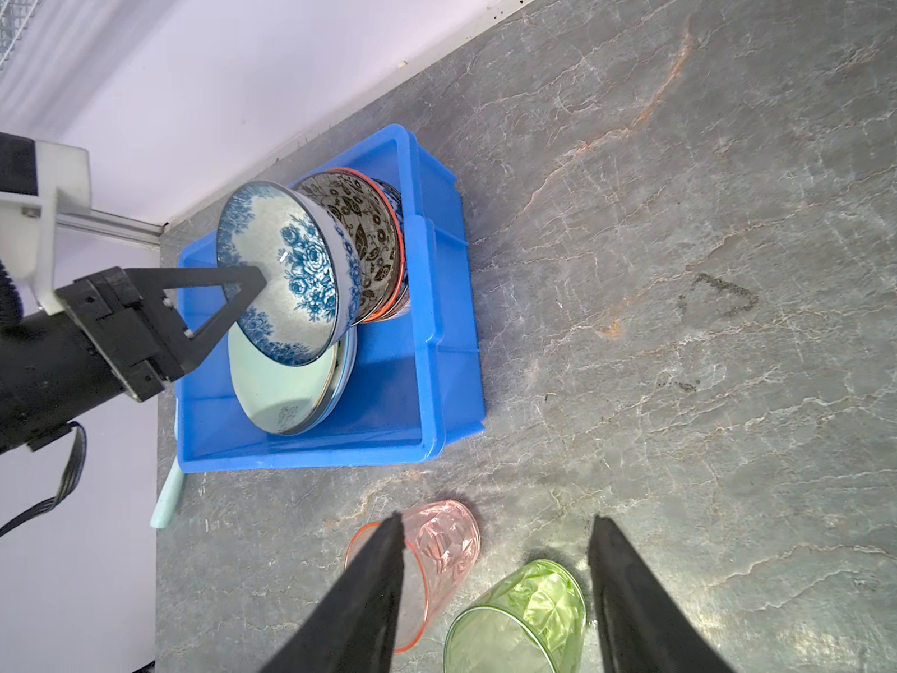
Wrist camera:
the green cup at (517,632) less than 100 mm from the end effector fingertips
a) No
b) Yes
a
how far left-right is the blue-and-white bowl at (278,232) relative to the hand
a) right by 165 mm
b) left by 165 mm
b
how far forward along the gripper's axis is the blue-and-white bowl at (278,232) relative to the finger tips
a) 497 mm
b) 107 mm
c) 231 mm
c
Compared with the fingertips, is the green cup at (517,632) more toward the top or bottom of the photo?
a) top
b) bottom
b
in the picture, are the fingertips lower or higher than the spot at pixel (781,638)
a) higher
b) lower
a
